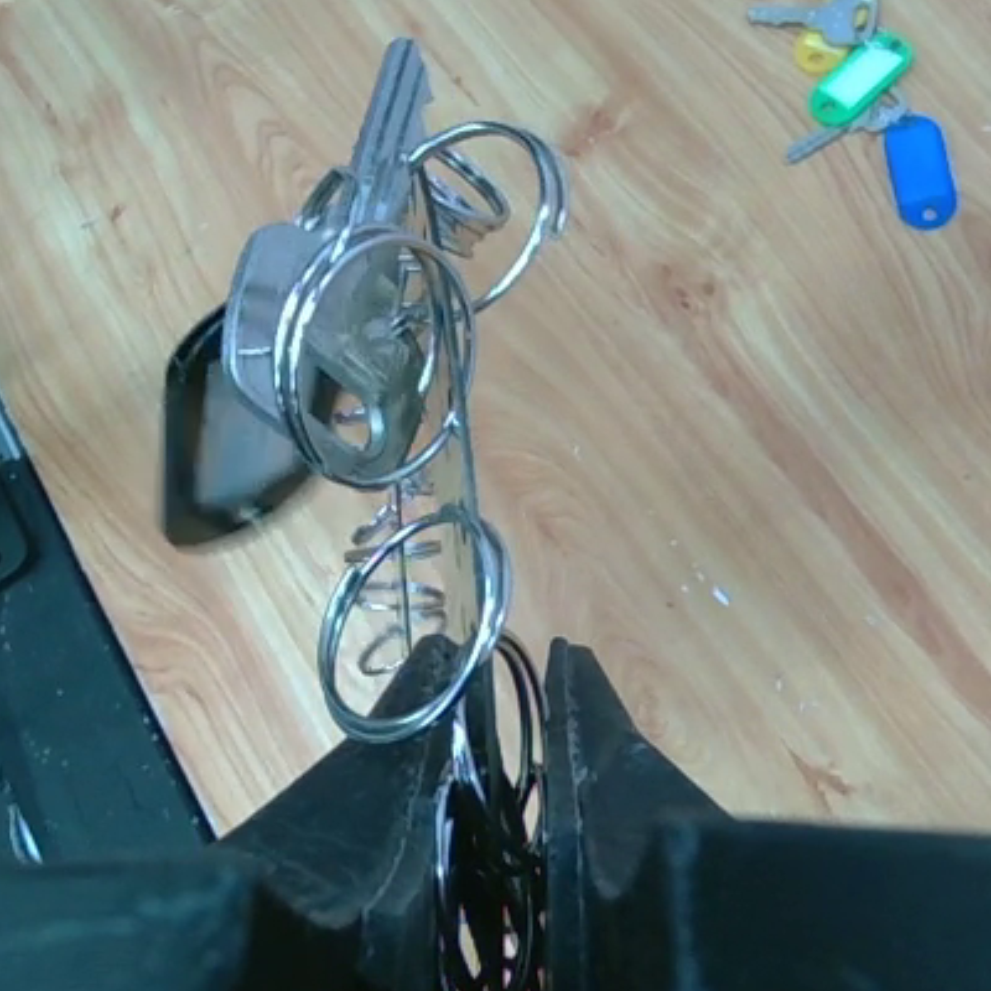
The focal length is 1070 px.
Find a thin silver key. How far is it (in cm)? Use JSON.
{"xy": [836, 21], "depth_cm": 44.1}
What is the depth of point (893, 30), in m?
0.439
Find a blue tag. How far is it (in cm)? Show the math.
Position in the image: (915, 147)
Opposite edges: (907, 116), (933, 229)
Size in the image = sqrt((933 - 907)**2 + (229 - 116)**2) = 116 px
Real size ~ 4.8 cm
Depth = focal length * real size / size in the image = 1070 * 4.8 / 116 = 44.3 cm
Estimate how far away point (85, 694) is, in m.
0.429
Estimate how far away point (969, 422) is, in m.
0.394
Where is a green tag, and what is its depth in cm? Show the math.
Position in the image: (848, 90)
Opposite edges: (818, 120), (901, 37)
Size in the image = sqrt((901 - 818)**2 + (120 - 37)**2) = 117 px
Real size ~ 4.9 cm
Depth = focal length * real size / size in the image = 1070 * 4.9 / 117 = 44.8 cm
